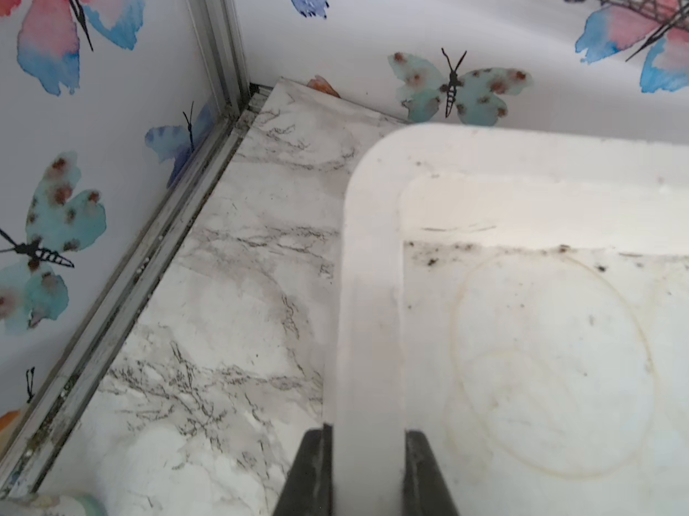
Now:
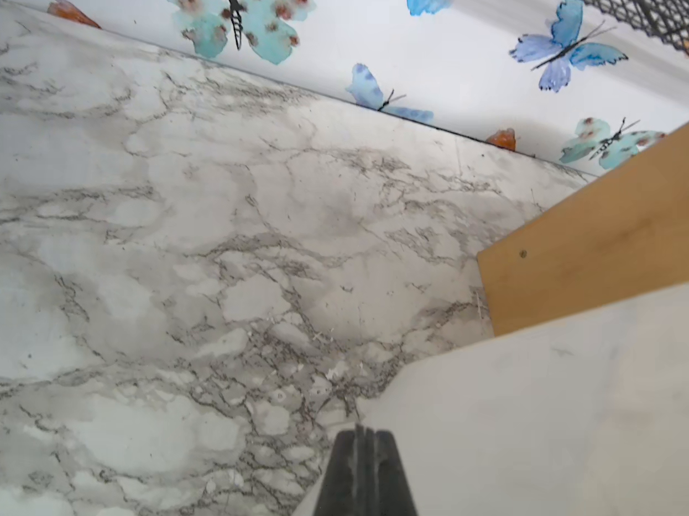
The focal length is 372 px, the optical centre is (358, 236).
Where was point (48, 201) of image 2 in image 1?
[286, 234]
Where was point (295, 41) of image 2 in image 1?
[502, 112]
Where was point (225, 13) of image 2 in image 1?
[443, 88]
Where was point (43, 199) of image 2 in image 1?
[283, 231]
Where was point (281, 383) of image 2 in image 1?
hidden
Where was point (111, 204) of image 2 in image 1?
[327, 243]
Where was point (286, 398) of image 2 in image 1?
hidden
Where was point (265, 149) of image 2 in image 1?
hidden
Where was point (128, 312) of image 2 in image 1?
[327, 339]
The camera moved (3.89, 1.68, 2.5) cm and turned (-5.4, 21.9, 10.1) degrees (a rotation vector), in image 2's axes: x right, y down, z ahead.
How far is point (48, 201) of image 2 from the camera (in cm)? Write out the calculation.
Match in image 1: (286, 234)
Lens distortion: small
Without the rotation = (286, 234) rotated by (5.4, -21.9, -10.1) degrees = (115, 224)
Shift in x = 115 - 48 = 67 px
Pixels from centre = 115 - 358 = -243 px
Depth = (focal length * move right - pixels from centre * move ahead) / shift = (372 * 3.89 - (-243) * 2.5) / 67 = (1447.08 - (-607.5)) / 67 = 2054.58 / 67 = 30.7 cm
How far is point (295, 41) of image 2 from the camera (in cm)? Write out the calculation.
Match in image 1: (502, 112)
Lens distortion: small, but non-square pixels can throw off triangulation
Depth by eye ≈ 39.8 cm
